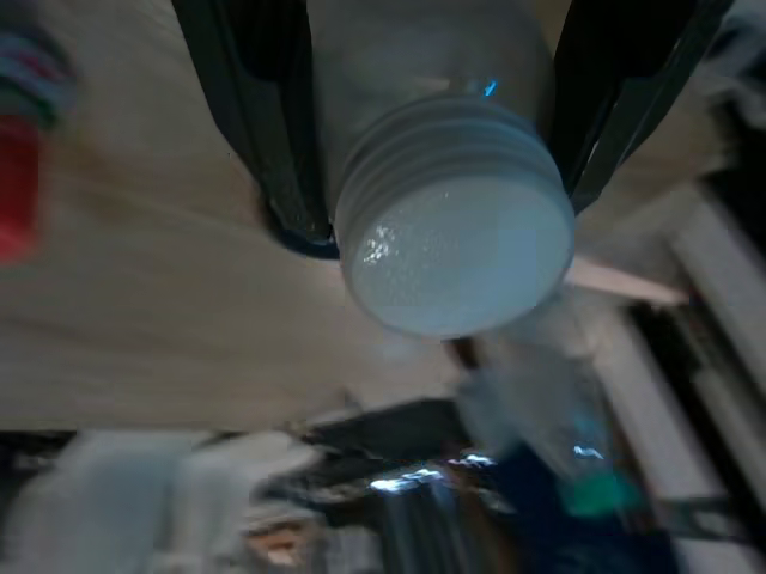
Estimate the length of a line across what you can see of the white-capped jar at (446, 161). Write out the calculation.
Physical size ≈ 3.4 cm
Edges: (326, 174), (547, 151)
Size in pixels = √((547 − 326)² + (174 − 151)²) = 222 px
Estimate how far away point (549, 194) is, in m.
0.067
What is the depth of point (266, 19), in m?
0.062
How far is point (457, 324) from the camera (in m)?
0.081
